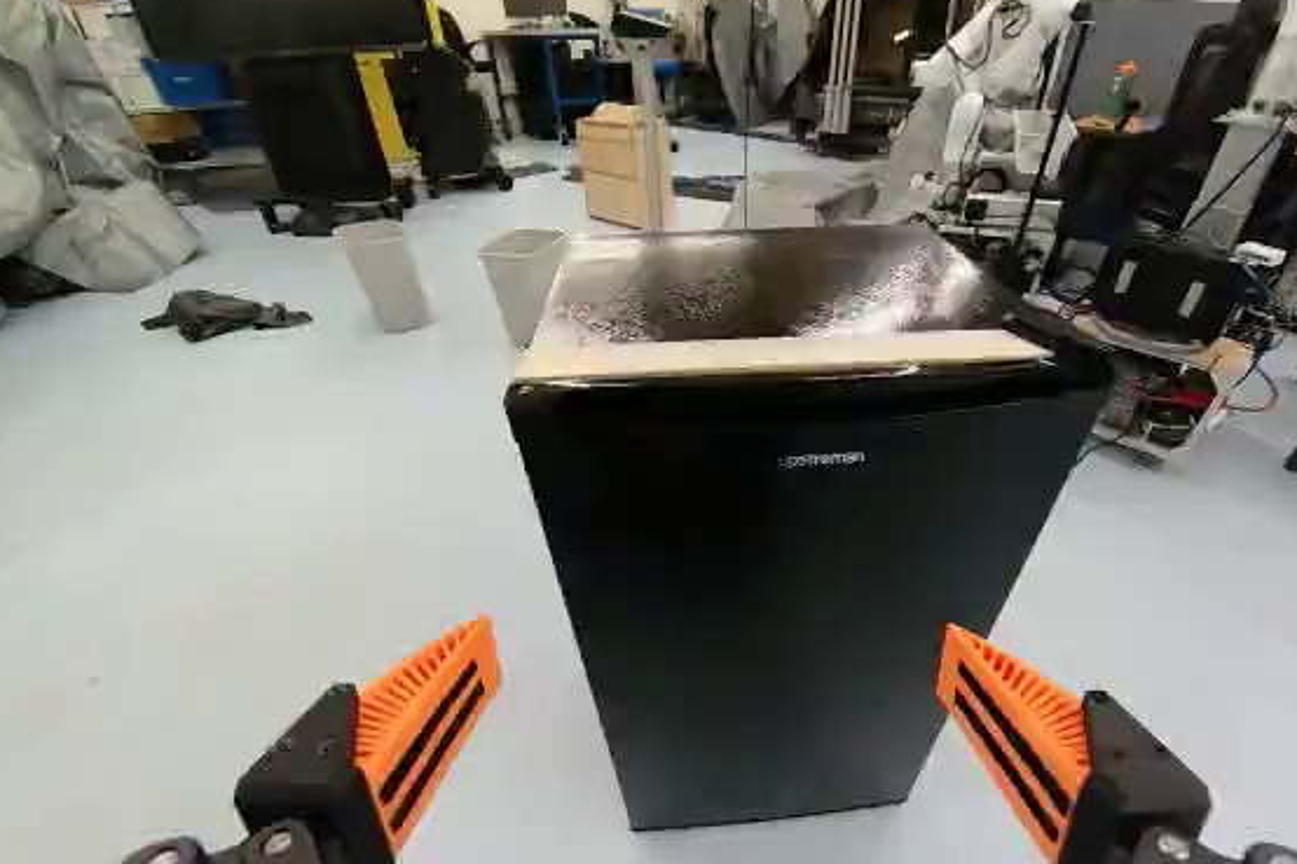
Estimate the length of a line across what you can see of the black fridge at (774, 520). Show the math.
True size ≈ 46.2 cm
Opposite edges: (546, 540), (1060, 495)
Apparent size = √((1060 - 546)² + (540 - 495)²) = 516 px
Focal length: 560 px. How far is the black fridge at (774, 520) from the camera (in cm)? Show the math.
Depth = focal length × true size / apparent size = 560 × 46.2 / 516 = 50.1 cm
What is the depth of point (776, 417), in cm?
42.7
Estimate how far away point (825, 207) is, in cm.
364.6
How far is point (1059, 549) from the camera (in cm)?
141.5
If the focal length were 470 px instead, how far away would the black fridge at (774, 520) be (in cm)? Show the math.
Depth = focal length × true size / apparent size = 470 × 46.2 / 516 = 42.1 cm
